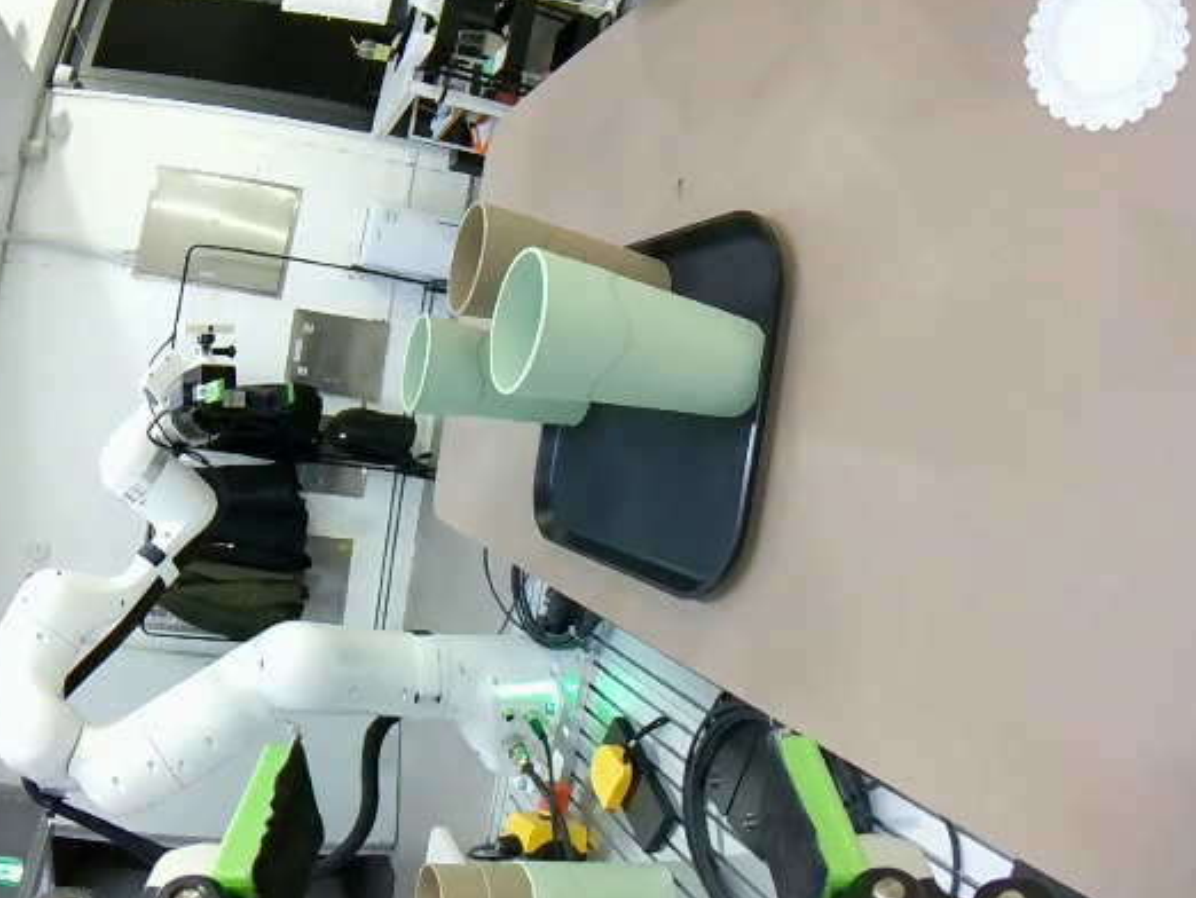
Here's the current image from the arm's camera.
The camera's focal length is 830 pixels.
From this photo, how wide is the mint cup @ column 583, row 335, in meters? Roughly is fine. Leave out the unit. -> 0.07
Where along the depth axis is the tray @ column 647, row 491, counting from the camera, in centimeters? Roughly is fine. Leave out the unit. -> 63
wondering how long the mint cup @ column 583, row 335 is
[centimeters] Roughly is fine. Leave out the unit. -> 17
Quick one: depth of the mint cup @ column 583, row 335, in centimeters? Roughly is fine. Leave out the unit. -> 44
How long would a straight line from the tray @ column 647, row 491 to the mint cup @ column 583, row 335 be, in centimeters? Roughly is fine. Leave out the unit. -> 21
